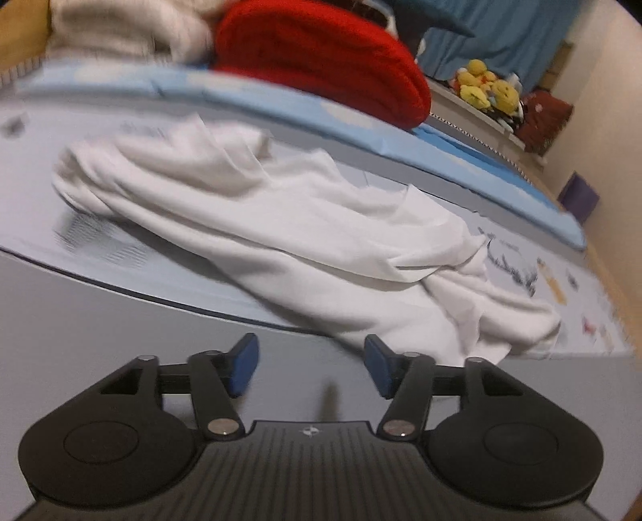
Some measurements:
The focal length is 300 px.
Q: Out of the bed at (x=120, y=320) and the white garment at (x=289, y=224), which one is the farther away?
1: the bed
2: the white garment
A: 2
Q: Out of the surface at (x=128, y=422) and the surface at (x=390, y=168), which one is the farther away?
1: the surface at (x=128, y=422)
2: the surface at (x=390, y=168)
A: 2
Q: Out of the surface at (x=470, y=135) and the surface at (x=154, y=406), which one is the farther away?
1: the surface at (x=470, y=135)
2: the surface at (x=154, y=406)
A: 1
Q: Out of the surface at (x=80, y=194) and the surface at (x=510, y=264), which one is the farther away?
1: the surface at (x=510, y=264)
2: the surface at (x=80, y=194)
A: 1
